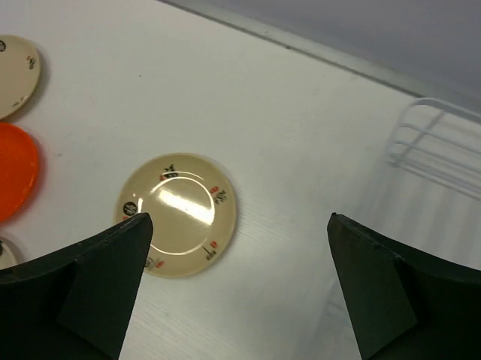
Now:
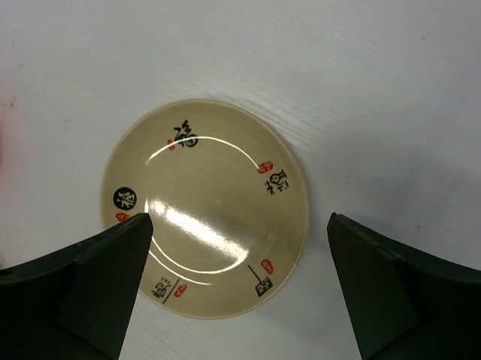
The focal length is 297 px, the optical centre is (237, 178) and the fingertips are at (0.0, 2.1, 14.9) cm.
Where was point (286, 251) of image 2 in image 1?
[224, 235]
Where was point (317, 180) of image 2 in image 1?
[242, 196]
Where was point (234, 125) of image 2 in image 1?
[198, 166]
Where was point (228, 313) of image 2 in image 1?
[189, 273]
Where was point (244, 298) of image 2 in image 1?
[199, 263]
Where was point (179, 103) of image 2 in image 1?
[169, 154]
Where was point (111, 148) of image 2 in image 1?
[125, 179]
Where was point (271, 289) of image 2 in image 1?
[215, 256]
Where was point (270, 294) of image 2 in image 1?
[214, 258]
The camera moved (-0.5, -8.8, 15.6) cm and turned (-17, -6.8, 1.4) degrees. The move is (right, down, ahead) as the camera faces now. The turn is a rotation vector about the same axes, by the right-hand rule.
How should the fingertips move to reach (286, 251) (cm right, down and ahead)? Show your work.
Match in image 1: (224, 235)
Lens distortion: small
With the camera's turn undone = (224, 235) rotated by (17, 6.8, -1.4) degrees = (260, 146)
Disparity in y = 146 - 251 = -105 px
Pixels from centre = 146 - 178 = -32 px
Depth = (focal length * move down - pixels from centre * move ahead) / disparity = (297 * (-8.8) - (-32) * 15.6) / (-105) = (-2613.6 - (-499.2)) / (-105) = -2114.4 / (-105) = 20.1 cm
Right of the camera = (x - centre x) * depth / focal length = (286 - 237) * 20.1 / 297 = 3.3 cm
Down from the camera = (y - centre y) * depth / focal length = (251 - 178) * 20.1 / 297 = 4.9 cm
Offset = (right, down, depth) - fingertips = (3.3, 4.9, 20.1) - (0.0, 2.1, 14.9) = (3.3, 2.8, 5.2) cm
Between the fingers? no
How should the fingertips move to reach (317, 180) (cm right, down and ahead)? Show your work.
Match in image 1: (242, 196)
Lens distortion: small
With the camera's turn undone = (242, 196) rotated by (17, 6.8, -1.4) degrees = (278, 106)
Disparity in y = 106 - 180 = -74 px
Pixels from centre = 106 - 178 = -72 px
Depth = (focal length * move down - pixels from centre * move ahead) / disparity = (297 * (-8.8) - (-72) * 15.6) / (-74) = (-2613.6 - (-1123.2)) / (-74) = -1490.4 / (-74) = 20.1 cm
Right of the camera = (x - centre x) * depth / focal length = (317 - 237) * 20.1 / 297 = 5.4 cm
Down from the camera = (y - centre y) * depth / focal length = (180 - 178) * 20.1 / 297 = 0.1 cm
Offset = (right, down, depth) - fingertips = (5.4, 0.1, 20.1) - (0.0, 2.1, 14.9) = (5.4, -2.0, 5.2) cm
Between the fingers? no
